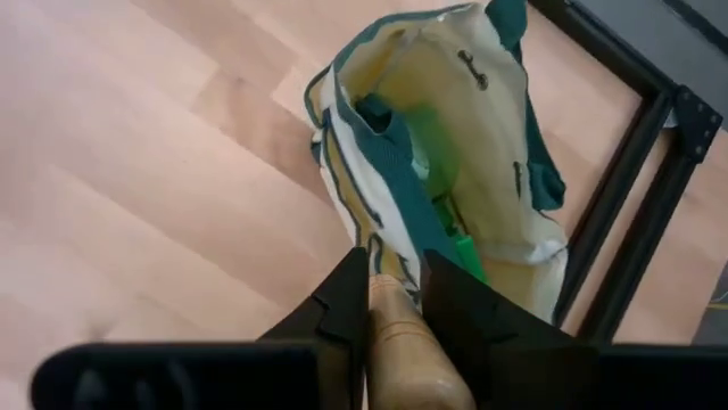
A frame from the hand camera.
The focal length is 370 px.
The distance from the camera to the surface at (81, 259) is 28 cm.
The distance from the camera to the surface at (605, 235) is 36 cm.
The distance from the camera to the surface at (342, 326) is 6 cm.
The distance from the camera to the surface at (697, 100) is 39 cm.
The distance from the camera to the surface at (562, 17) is 38 cm.
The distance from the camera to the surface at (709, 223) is 40 cm.
